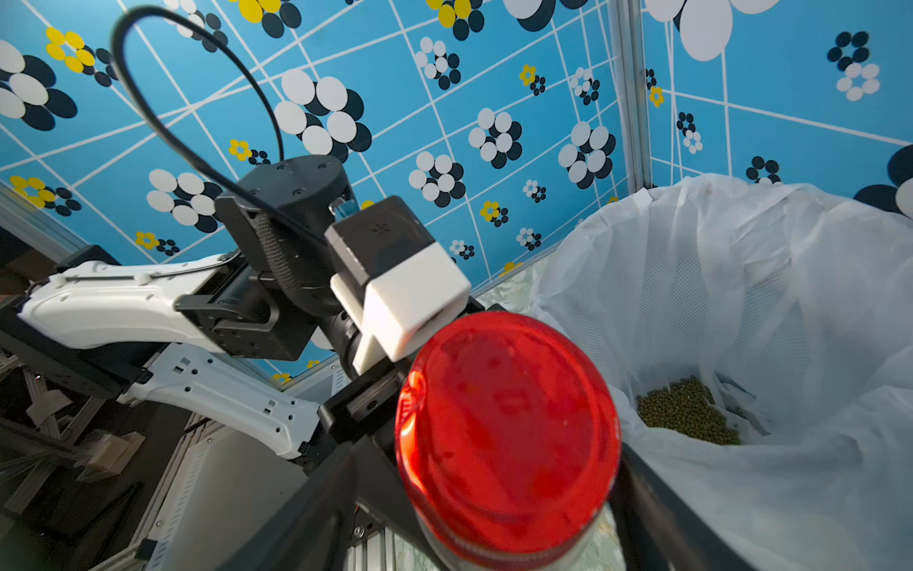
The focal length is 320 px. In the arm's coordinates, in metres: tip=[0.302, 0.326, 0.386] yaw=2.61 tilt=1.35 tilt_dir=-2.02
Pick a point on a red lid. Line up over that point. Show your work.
Red lid: pixel (509, 433)
Where the gripper would land: (476, 461)
Offset right in the picture ≈ 0.015 m
Offset up in the picture ≈ -0.004 m
Picture right, in the arm's axes = (cos(yaw), sin(yaw)) = (cos(2.61), sin(2.61)) = (-0.862, 0.507)
Picture up, in the arm's axes = (-sin(yaw), cos(yaw)) = (-0.507, -0.862)
Move = offset right × picture right + offset up × picture up = 0.015 × (-0.862, 0.507) + (-0.004) × (-0.507, -0.862) = (-0.011, 0.011) m
Target = tip + move = (0.302, 0.326) + (-0.011, 0.011) = (0.291, 0.337) m
Length of the move = √((-0.011)² + 0.011²) = 0.016 m
Lined up before moving (within 0.02 m)? 0.016 < 0.02, so yes
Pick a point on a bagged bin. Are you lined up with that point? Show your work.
Bagged bin: pixel (749, 286)
Where the gripper would land: (476, 461)
Offset right in the picture ≈ 0.210 m
Offset up in the picture ≈ 0.192 m
Picture right, in the arm's axes = (cos(yaw), sin(yaw)) = (cos(2.61), sin(2.61)) = (-0.862, 0.507)
Picture up, in the arm's axes = (-sin(yaw), cos(yaw)) = (-0.507, -0.862)
Move = offset right × picture right + offset up × picture up = 0.210 × (-0.862, 0.507) + 0.192 × (-0.507, -0.862) = (-0.278, -0.059) m
Target = tip + move = (0.302, 0.326) + (-0.278, -0.059) = (0.024, 0.267) m
Length of the move = √((-0.278)² + (-0.059)²) = 0.284 m
Lined up (within 0.02 m)? 0.284 ≥ 0.02, so no
